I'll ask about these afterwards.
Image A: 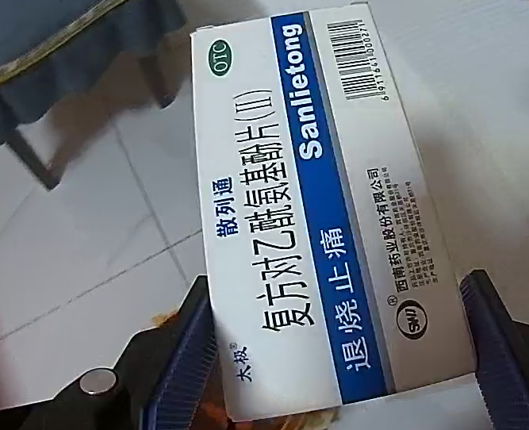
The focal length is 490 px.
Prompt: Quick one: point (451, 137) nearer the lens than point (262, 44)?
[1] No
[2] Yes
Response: [1]

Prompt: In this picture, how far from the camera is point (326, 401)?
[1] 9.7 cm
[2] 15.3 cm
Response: [1]

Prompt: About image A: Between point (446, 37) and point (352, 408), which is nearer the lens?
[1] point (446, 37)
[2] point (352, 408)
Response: [1]

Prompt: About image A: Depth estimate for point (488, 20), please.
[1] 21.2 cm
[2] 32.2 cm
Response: [2]

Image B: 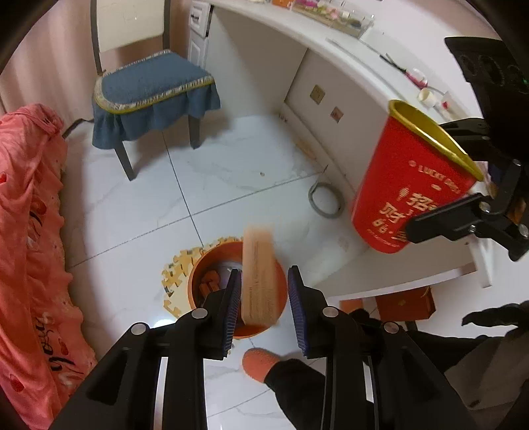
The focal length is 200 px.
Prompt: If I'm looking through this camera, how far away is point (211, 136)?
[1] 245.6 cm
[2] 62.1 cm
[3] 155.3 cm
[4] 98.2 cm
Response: [4]

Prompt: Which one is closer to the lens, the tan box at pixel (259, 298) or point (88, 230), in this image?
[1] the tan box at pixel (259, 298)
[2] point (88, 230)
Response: [1]

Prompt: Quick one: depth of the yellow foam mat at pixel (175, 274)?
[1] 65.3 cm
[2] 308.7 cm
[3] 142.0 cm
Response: [1]

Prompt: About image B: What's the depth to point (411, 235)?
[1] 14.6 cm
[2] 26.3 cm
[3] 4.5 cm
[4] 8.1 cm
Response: [4]

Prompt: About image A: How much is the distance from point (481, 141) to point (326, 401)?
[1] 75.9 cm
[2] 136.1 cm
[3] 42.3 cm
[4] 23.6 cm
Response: [4]

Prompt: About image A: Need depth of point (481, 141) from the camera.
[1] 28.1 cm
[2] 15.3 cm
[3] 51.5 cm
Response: [1]

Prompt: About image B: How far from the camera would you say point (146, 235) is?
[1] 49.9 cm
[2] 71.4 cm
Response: [2]

